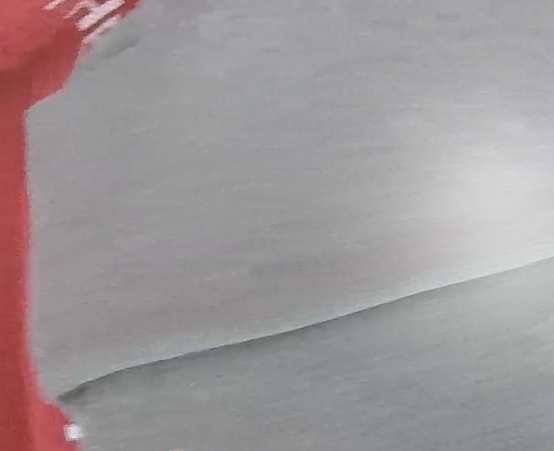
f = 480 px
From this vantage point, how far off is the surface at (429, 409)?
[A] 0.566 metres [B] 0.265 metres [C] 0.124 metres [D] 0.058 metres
[C]
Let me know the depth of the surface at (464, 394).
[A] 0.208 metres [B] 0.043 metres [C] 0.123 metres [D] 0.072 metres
[C]
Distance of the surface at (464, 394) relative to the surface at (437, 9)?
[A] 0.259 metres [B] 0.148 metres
[B]
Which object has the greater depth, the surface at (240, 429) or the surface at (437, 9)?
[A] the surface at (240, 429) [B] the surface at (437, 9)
[B]
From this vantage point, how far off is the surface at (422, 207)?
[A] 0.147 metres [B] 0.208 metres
[A]
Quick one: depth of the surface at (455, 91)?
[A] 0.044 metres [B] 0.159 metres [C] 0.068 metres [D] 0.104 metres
[B]
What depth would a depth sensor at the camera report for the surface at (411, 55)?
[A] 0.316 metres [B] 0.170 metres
[B]
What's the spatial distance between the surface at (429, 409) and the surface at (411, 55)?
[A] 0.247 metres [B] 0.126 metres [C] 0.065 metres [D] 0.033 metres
[B]
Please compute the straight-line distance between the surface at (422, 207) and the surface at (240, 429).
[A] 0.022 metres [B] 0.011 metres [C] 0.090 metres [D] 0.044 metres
[C]
